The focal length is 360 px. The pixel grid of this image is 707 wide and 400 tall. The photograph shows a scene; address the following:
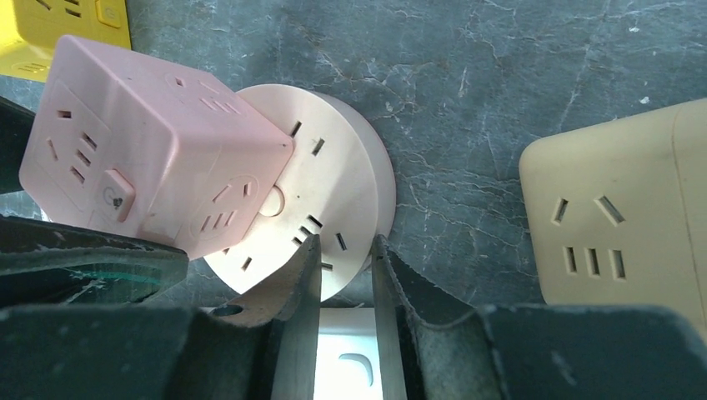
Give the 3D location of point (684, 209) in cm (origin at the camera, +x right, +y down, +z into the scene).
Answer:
(7.1, 0.2, 7.7)

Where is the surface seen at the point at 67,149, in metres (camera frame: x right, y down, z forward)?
(-0.090, -0.016, 0.114)

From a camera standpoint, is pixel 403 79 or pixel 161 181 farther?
pixel 403 79

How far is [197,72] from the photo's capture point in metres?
0.146

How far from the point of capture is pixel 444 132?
159mm

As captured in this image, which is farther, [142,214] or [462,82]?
[462,82]

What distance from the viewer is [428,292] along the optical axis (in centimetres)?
8.7

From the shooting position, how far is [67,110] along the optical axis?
11.3 cm

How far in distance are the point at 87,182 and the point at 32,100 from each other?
227 millimetres

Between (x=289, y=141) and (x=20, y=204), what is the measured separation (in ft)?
0.898

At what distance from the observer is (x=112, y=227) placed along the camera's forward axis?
0.109m

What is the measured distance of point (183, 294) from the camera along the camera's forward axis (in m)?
0.227

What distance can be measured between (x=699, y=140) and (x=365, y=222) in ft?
0.325

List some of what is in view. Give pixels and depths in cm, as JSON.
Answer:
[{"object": "round socket", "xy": [342, 175], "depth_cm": 14.6}, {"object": "beige socket", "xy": [625, 216], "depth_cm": 8.7}, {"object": "cube", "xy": [150, 158], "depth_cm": 10.1}]

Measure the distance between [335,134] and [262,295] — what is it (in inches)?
3.11

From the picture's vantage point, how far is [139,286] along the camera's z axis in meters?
0.109

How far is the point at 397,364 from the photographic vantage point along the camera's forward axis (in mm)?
63
